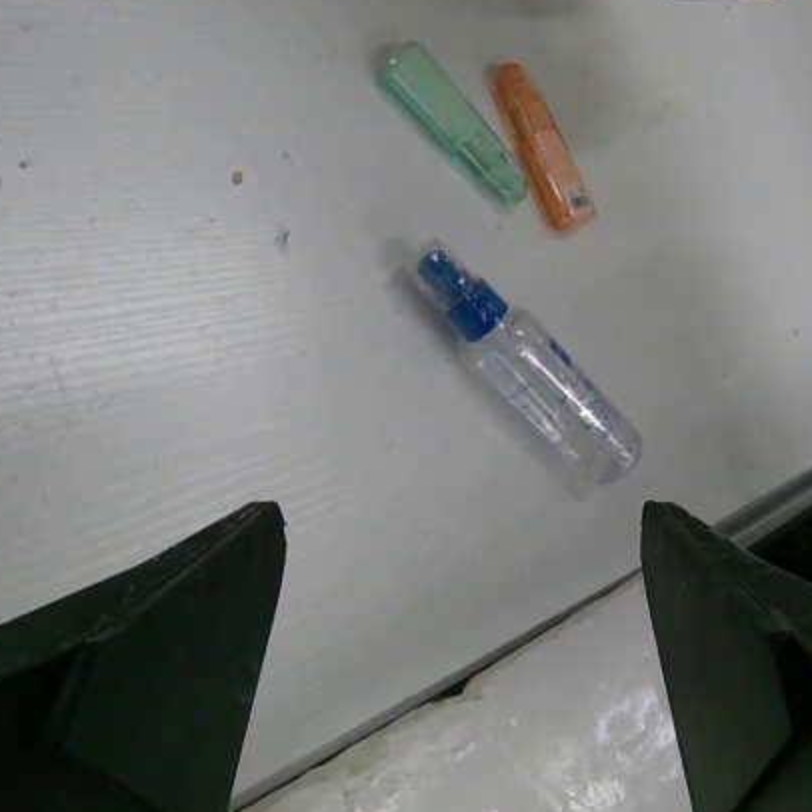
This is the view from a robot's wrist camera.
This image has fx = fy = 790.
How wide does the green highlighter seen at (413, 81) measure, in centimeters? about 2.4 cm
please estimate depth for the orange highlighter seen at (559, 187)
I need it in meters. about 0.378 m
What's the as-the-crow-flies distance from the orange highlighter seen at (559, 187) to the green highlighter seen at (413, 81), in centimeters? about 8.5 cm
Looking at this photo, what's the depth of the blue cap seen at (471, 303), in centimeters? about 32.1 cm
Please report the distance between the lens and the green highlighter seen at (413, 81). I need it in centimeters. about 33.6 cm
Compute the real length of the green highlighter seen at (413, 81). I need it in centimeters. about 8.5 cm
